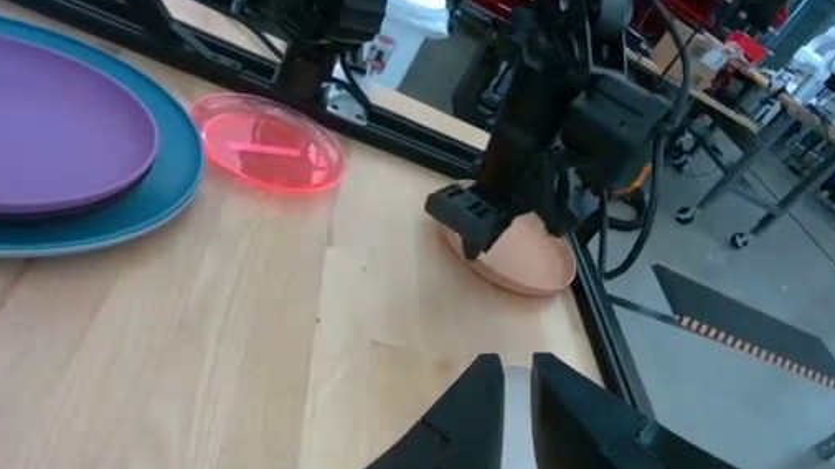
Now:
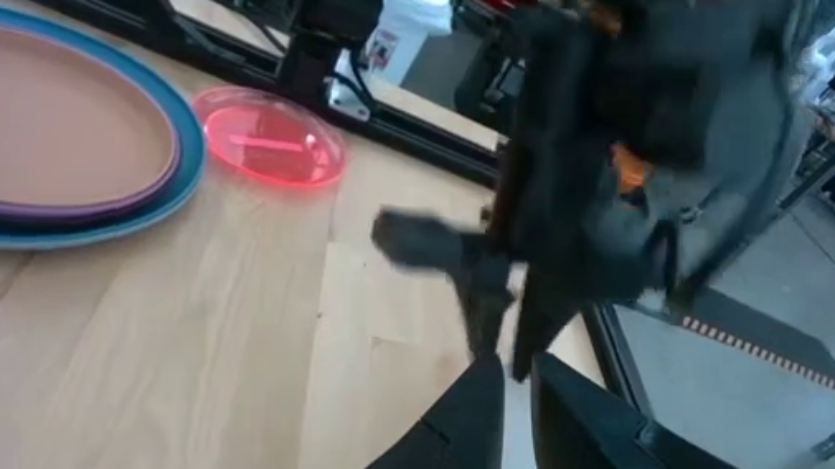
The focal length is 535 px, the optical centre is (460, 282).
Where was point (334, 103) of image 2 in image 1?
[331, 107]
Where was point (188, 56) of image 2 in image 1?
[185, 63]
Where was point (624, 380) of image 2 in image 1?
[623, 381]
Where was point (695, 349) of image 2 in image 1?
[695, 349]
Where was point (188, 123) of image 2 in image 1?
[186, 129]
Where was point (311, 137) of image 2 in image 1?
[308, 142]
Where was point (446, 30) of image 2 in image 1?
[443, 33]
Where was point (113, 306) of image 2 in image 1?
[112, 312]
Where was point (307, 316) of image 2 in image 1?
[306, 320]
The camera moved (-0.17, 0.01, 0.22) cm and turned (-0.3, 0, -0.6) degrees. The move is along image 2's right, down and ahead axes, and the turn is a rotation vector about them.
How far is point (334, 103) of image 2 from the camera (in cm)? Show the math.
Match in image 1: (331, 107)
Lens distortion: small
Corrected for the turn = (331, 107) rotated by (0.3, 0, 0.6) degrees = (333, 103)
Shift in x = 333 - 334 = -1 px, too small to triangulate
Depth by eye ≈ 61.7 cm
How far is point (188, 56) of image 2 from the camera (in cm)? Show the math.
Match in image 1: (185, 63)
Lens distortion: small
Corrected for the turn = (185, 63) rotated by (0.3, 0, 0.6) degrees = (187, 57)
Shift in x = 187 - 188 = -1 px, too small to triangulate
Depth by eye ≈ 56.0 cm
